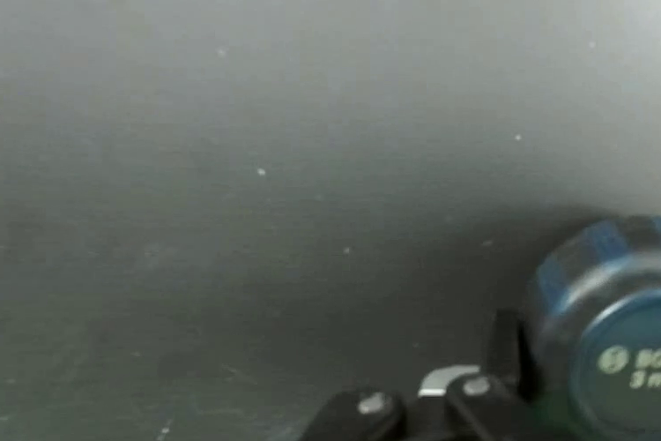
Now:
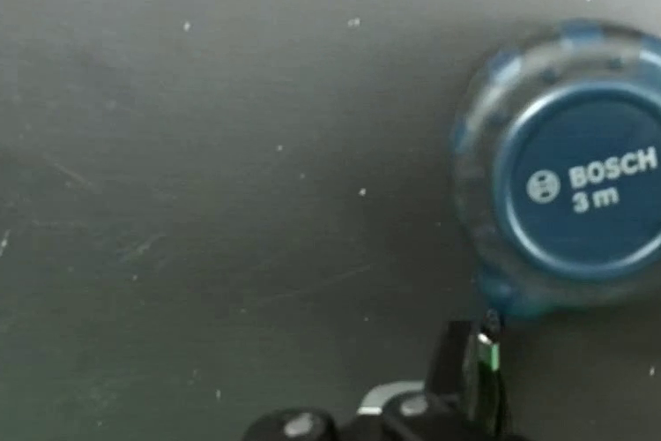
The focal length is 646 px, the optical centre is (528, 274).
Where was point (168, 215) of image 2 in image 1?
[316, 400]
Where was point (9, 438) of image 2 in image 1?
out of view
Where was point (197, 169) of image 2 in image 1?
[345, 361]
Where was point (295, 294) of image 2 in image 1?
out of view
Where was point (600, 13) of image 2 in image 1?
out of view
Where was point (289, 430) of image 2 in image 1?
on the gripper
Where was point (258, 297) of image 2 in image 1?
out of view
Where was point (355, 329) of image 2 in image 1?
out of view
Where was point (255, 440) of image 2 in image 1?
on the gripper
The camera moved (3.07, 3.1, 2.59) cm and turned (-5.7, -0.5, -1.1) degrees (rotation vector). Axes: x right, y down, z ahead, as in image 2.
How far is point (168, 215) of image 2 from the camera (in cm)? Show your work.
Same point in image 1: (316, 400)
Lens distortion: small
Corrected for the turn = (316, 400) rotated by (5.7, 0.5, 1.1) degrees = (323, 330)
Parallax in x = 323 - 168 = 155 px
Pixels from centre = 323 - 528 = -205 px
Depth = (focal length * move right - pixels from centre * move ahead) / parallax = (646 * 3.07 - (-205) * 2.59) / 155 = (1983.22 - (-530.95)) / 155 = 2514.17 / 155 = 16.2 cm
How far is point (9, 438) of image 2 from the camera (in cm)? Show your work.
Same point in image 1: out of view, so can't triangulate
Depth: about 18.2 cm
